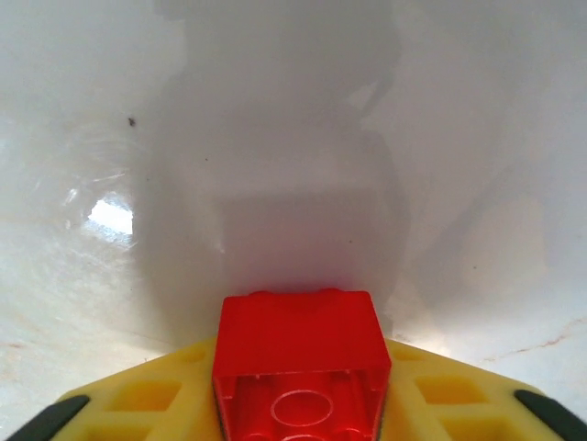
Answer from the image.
Point (x=514, y=118) is how far from the camera? Round it. Say it as you would aloud.
Answer:
seven centimetres
the camera and point (x=109, y=148) more than 2.5 centimetres apart? Reply YES or NO.
Answer:
YES
Say how far point (x=109, y=148) is from point (x=348, y=328). Round it. Say it as you would aloud.
Answer:
six centimetres
How far does the camera sit from point (x=519, y=176)? Round it. Say it as you would aloud.
Answer:
seven centimetres
